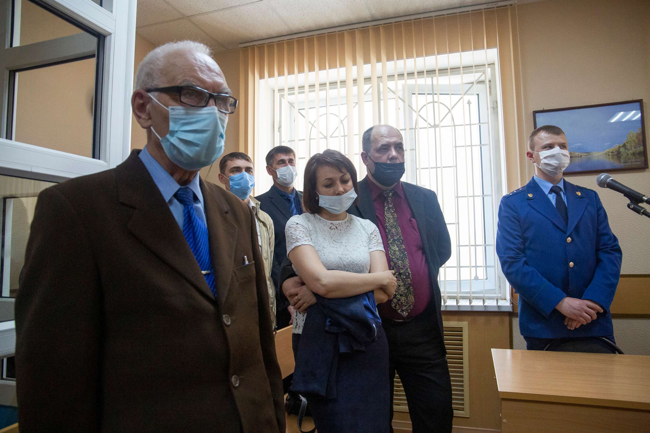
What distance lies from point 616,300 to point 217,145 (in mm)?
2731

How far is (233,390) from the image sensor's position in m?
0.78

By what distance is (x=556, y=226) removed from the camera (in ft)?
6.14

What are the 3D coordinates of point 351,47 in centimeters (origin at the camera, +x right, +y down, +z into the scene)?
(21, -134, 319)

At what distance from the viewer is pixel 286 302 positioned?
2.01 meters

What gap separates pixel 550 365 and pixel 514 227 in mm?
672

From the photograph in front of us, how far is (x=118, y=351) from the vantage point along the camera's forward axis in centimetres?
70

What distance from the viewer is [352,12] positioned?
299 centimetres

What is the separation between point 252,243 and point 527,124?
2.52m

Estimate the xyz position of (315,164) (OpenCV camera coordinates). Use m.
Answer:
(-0.04, -0.20, 1.57)

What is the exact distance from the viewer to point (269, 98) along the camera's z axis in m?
3.48

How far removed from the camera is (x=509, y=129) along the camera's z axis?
285 cm

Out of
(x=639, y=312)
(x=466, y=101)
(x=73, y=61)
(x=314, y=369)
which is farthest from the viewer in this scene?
(x=466, y=101)

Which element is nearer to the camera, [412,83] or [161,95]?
[161,95]

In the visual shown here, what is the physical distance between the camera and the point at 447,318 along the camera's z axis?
277 centimetres

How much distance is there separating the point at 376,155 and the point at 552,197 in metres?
0.91

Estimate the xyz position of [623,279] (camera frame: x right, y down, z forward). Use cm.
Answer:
(190, 40, 255)

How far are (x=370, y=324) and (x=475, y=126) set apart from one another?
2.16 meters

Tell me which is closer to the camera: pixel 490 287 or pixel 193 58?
pixel 193 58

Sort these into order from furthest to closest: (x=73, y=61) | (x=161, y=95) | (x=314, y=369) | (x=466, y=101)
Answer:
(x=466, y=101), (x=314, y=369), (x=73, y=61), (x=161, y=95)

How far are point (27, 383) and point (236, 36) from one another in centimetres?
325

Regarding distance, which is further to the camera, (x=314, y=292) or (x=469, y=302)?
(x=469, y=302)

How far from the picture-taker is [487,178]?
116 inches
